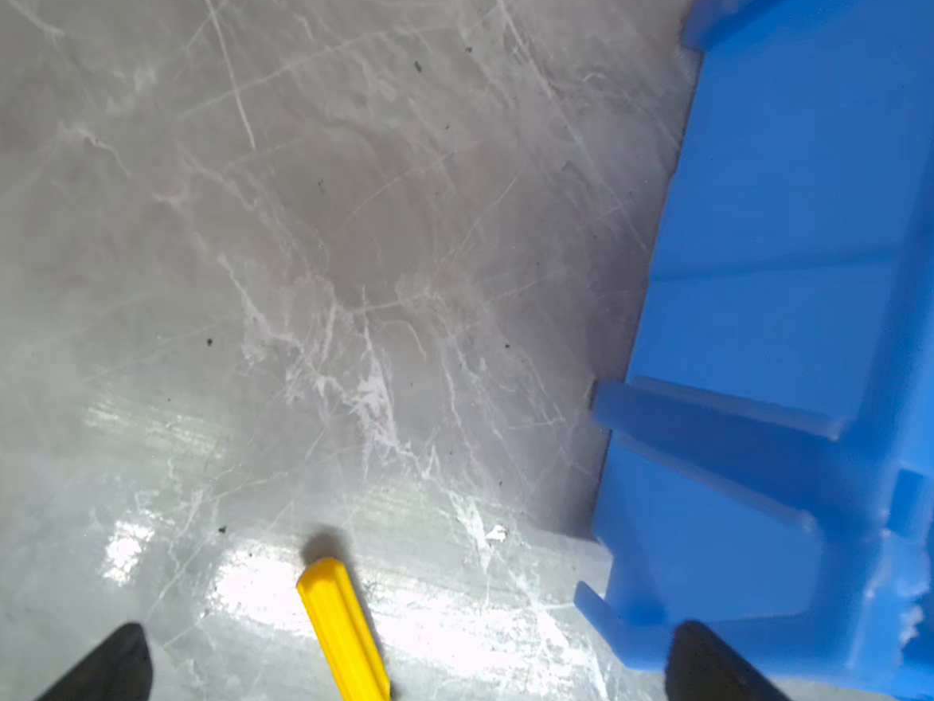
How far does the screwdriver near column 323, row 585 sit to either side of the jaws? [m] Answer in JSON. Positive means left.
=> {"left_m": 0.030}
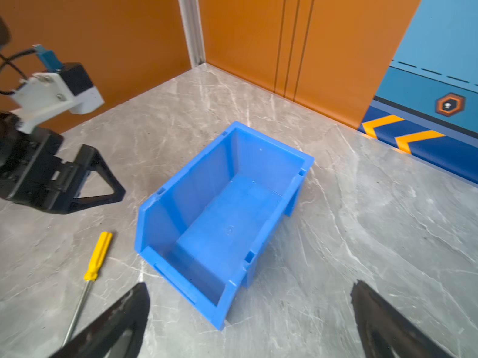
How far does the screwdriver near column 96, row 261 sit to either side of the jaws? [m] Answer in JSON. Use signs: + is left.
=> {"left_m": 0.233}
